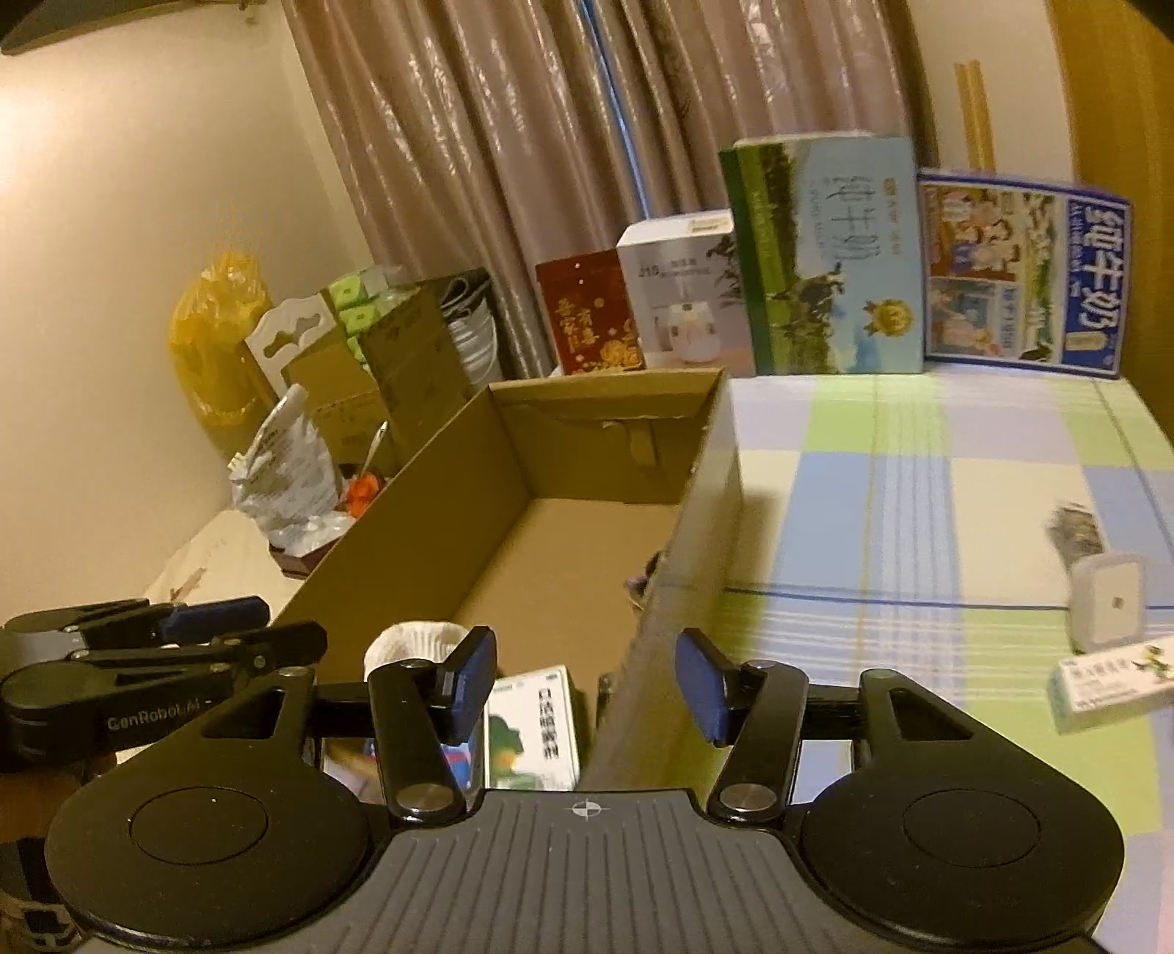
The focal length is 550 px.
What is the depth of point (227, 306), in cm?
120.7
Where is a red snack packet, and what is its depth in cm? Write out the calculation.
Location: (585, 293)
Edge pixels: (550, 325), (630, 306)
Span in pixels = sqrt((630 - 550)**2 + (325 - 306)**2) = 82 px
Real span ~ 10.2 cm
Depth = focal length * real span / span in pixels = 550 * 10.2 / 82 = 68.4 cm
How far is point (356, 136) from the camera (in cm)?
149.3
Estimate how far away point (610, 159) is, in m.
1.30
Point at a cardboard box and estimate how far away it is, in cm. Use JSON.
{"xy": [682, 276], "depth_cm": 56.8}
